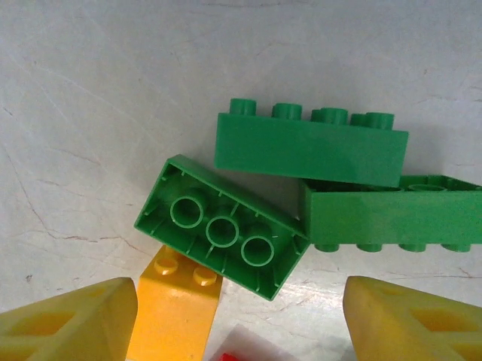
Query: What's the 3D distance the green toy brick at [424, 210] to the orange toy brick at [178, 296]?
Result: Roughly 9.3 centimeters.
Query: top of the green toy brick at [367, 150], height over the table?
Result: Its top is 3.1 centimeters up.
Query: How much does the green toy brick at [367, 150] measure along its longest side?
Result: My estimate is 6.3 centimeters.
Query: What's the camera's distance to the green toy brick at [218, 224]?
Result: It's roughly 12.3 centimeters from the lens.
